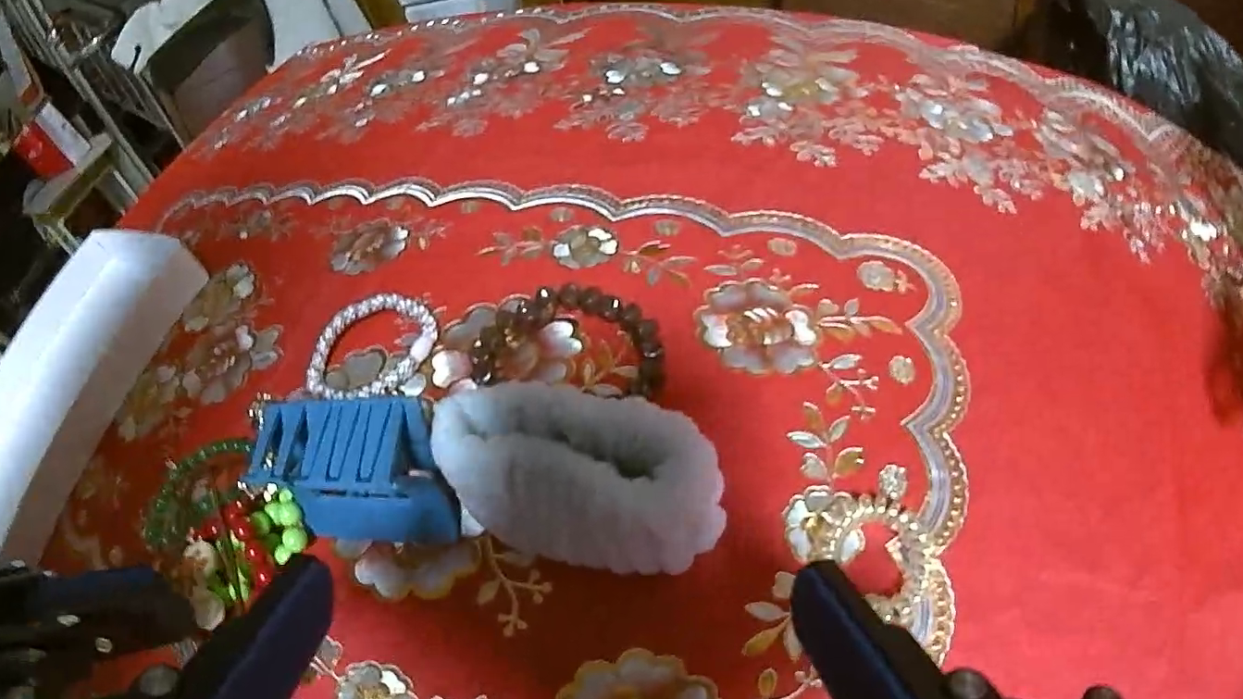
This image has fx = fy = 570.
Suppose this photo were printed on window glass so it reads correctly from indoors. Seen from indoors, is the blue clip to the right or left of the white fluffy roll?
Left

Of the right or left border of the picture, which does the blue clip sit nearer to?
Left

